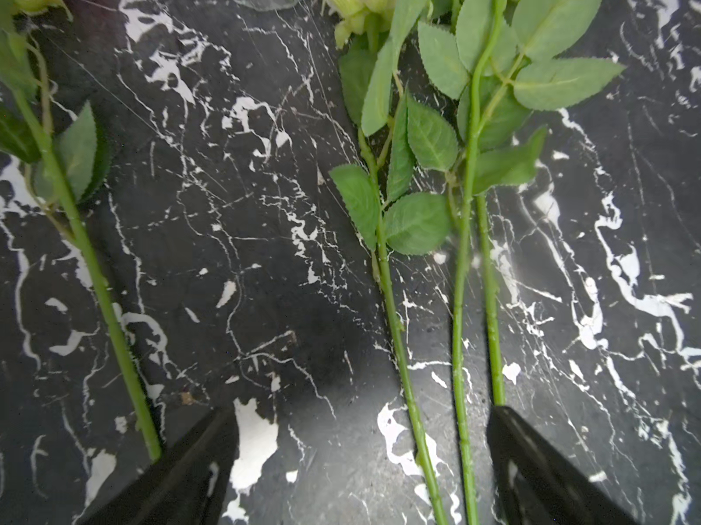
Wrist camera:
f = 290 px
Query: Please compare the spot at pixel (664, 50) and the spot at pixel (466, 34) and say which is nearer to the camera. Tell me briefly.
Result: Closer: the spot at pixel (466, 34)
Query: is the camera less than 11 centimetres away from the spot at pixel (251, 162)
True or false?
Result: false
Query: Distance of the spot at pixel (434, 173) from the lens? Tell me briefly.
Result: Roughly 18.1 centimetres from the viewpoint.
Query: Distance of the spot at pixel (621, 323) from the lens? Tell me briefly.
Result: Looks like 17.2 centimetres.
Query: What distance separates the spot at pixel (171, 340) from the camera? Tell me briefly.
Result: Approximately 16.3 centimetres.
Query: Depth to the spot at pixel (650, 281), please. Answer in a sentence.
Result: That's 17.6 centimetres.
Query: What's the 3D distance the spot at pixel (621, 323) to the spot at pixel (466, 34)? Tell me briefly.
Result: Straight line: 19.0 centimetres.
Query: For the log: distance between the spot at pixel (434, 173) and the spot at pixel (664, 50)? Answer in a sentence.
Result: It comes to 19.9 centimetres.
